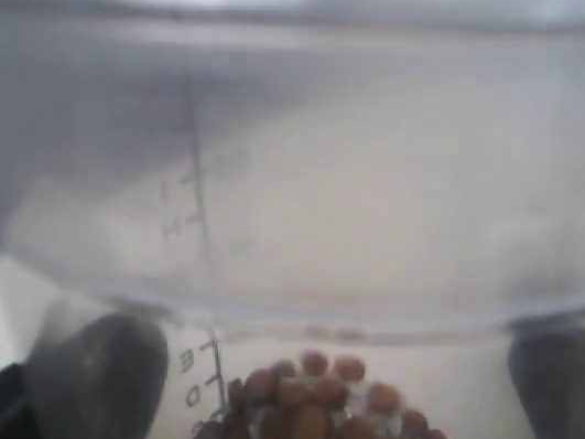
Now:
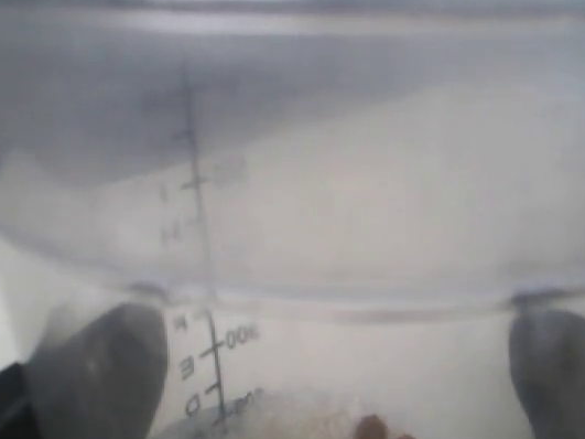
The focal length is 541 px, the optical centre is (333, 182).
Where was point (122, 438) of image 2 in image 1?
on the gripper
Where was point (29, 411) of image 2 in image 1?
on the gripper
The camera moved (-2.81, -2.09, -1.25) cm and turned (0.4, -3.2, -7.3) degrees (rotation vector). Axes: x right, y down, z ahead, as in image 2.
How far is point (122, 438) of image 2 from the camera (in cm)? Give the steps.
In image 1: it moves with the camera, so can't triangulate
Depth ~ 9.9 cm
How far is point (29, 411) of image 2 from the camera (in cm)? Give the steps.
In image 1: it moves with the camera, so can't triangulate
Depth ~ 7.3 cm
